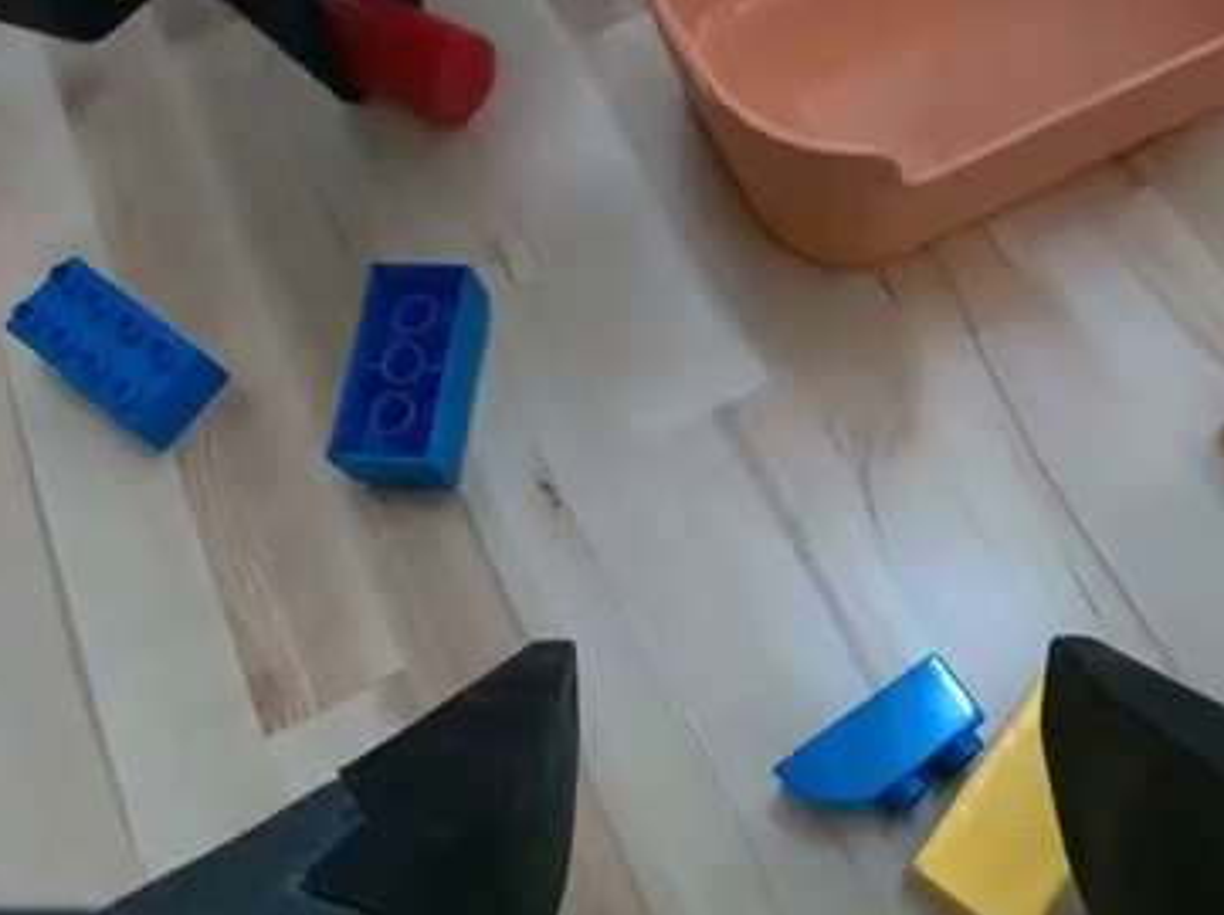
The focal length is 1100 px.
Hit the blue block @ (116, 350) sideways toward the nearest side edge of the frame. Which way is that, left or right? Left
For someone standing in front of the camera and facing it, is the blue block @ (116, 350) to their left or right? Right
